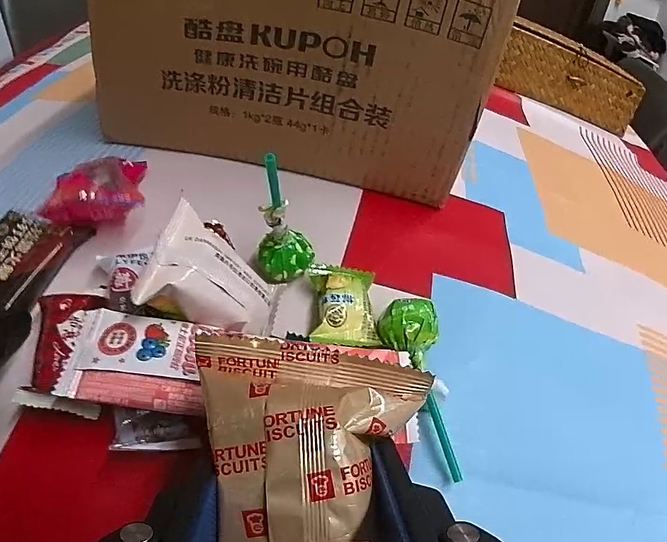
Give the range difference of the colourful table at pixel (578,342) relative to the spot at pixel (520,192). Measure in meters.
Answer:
-0.100
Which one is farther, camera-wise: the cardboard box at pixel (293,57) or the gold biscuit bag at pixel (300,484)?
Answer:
cardboard box
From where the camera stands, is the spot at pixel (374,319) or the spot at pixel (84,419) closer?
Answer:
spot at pixel (84,419)
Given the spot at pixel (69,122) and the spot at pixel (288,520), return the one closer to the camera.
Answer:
spot at pixel (288,520)
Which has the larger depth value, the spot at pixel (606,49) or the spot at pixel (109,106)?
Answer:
spot at pixel (606,49)
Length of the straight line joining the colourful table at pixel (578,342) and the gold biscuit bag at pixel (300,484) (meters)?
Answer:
0.190
